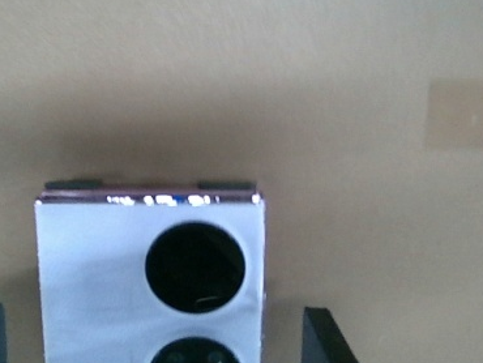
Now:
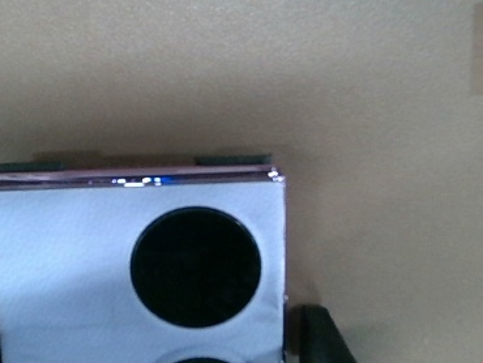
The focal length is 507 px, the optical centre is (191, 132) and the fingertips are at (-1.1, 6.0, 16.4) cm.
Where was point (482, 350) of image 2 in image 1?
[433, 329]
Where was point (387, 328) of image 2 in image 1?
[350, 306]
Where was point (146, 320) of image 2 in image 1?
[156, 306]
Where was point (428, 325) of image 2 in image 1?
[386, 307]
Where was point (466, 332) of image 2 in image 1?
[419, 315]
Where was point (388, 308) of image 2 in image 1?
[352, 291]
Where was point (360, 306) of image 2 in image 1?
[328, 287]
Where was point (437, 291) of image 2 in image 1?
[394, 284]
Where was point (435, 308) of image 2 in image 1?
[391, 296]
